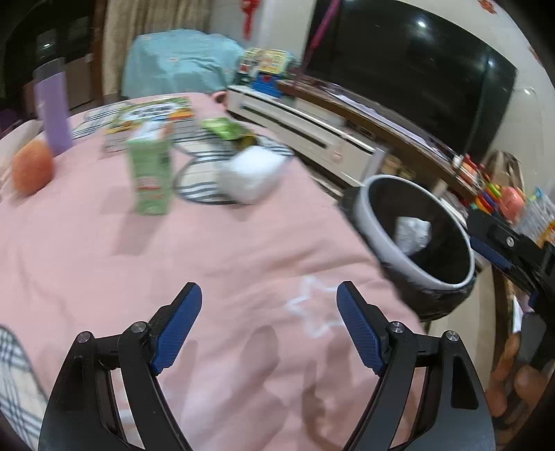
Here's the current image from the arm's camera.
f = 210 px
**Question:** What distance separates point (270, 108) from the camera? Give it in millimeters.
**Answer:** 1197

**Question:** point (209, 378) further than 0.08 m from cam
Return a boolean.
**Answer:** true

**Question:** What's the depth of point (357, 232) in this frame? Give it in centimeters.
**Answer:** 22.3

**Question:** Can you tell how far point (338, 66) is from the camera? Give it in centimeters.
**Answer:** 92.0

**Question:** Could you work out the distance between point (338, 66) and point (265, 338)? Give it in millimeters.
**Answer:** 1343

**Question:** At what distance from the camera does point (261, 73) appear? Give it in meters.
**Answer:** 1.224

